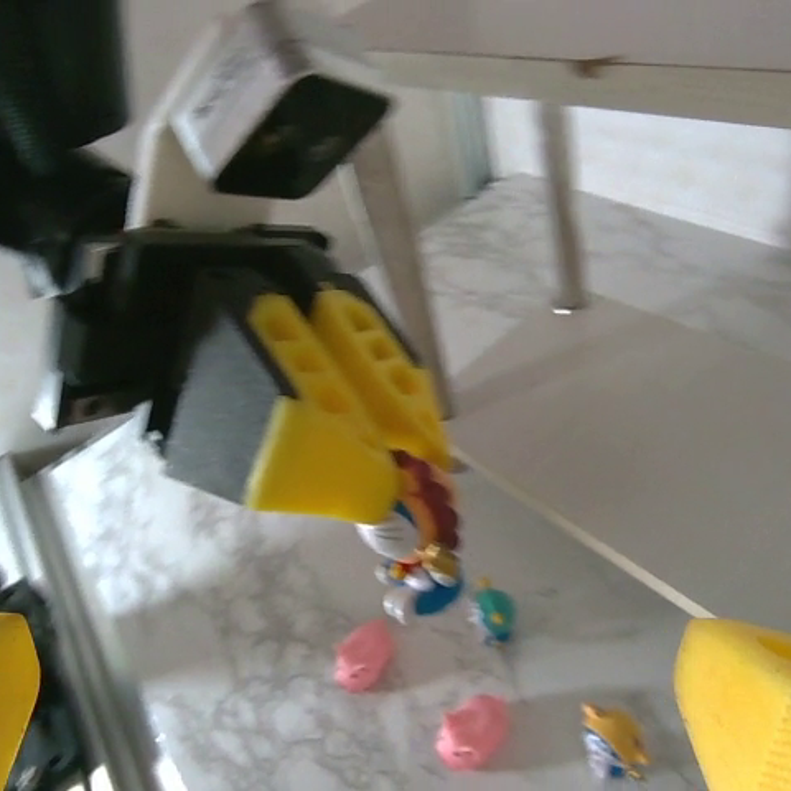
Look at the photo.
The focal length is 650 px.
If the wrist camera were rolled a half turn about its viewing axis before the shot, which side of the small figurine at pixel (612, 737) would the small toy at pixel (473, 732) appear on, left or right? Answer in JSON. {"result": "right"}
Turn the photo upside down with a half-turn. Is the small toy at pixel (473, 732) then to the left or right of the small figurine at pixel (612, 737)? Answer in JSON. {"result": "right"}
